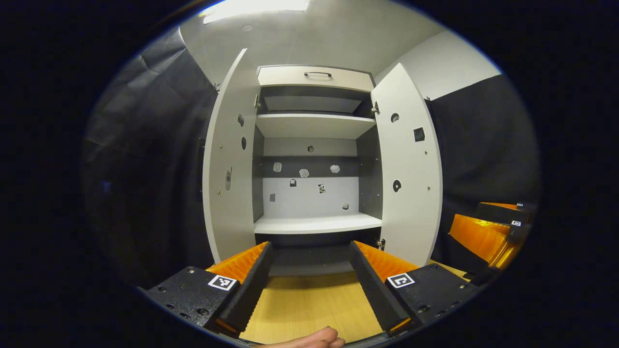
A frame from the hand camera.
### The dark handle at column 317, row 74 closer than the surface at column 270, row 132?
Yes

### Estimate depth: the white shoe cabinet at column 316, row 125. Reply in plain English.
Roughly 60.2 centimetres from the viewpoint.

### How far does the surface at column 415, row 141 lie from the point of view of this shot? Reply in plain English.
Depth: 32.2 centimetres.

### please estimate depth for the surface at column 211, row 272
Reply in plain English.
Depth: 6.8 centimetres.

